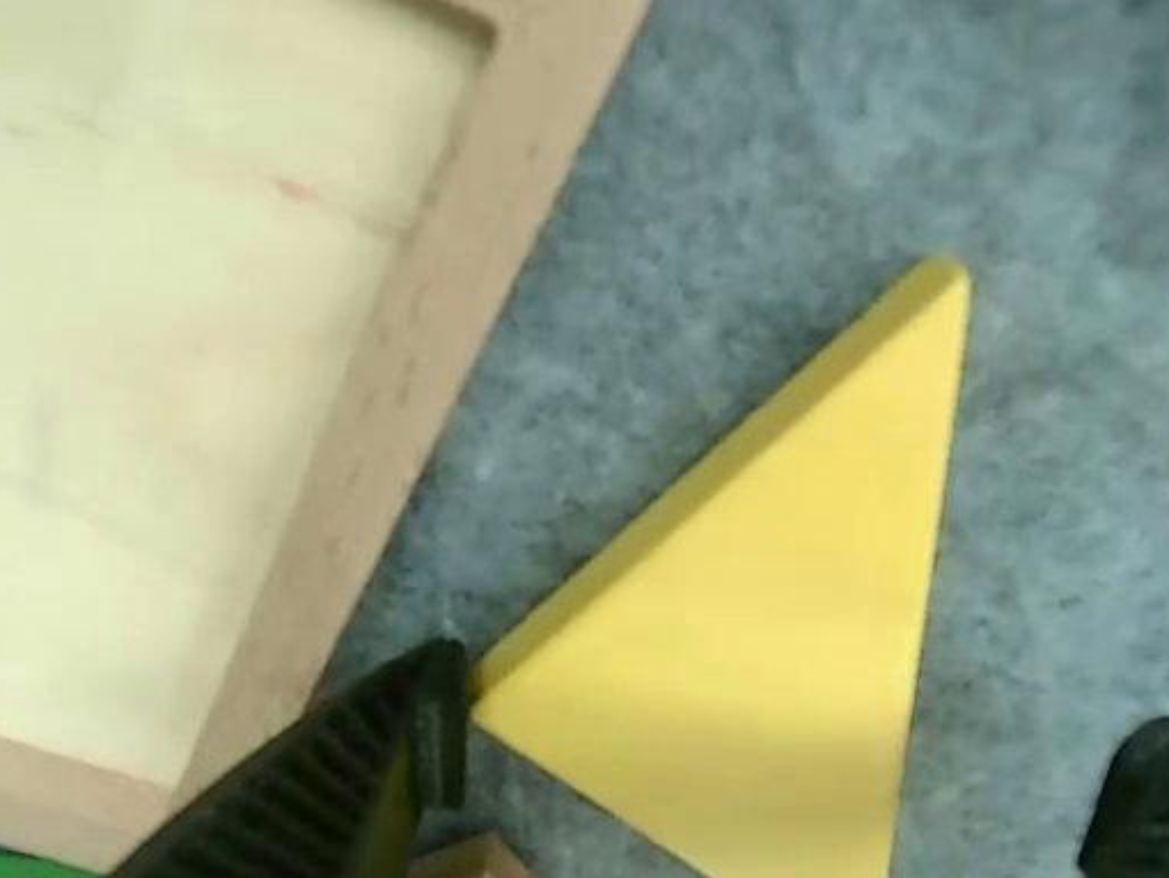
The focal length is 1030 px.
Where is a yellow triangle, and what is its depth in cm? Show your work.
Pixel: (757, 684)
Edge pixels: (581, 571), (925, 620)
Apparent span = sqrt((925 - 581)^2 + (620 - 571)^2) = 347 px
Actual span ≈ 3.5 cm
Distance from the camera = focal length * actual span / apparent span = 1030 * 3.5 / 347 = 10.4 cm
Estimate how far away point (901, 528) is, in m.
0.10
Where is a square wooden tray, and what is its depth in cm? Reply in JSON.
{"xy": [457, 317], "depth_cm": 9.2}
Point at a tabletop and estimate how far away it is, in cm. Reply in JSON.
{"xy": [1053, 134], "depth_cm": 9.2}
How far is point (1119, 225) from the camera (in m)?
0.10
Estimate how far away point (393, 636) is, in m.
0.12
